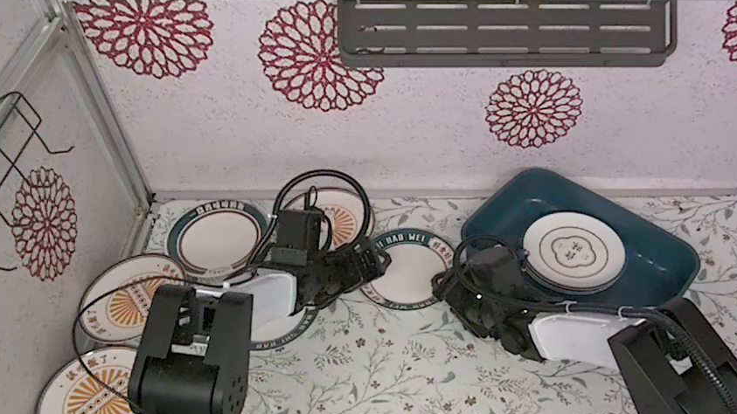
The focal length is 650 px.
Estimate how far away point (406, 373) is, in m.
1.001
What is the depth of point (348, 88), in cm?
111.9
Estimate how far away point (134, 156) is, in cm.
121.1
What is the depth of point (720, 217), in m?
1.220
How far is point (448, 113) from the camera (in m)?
1.161
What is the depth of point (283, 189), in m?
0.892
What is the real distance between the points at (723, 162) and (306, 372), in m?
0.877
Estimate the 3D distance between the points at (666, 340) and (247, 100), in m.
0.806
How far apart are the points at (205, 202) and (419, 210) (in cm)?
40.2
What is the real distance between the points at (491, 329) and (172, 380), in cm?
44.9
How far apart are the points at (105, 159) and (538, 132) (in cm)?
79.0
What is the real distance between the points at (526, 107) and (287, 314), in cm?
60.0
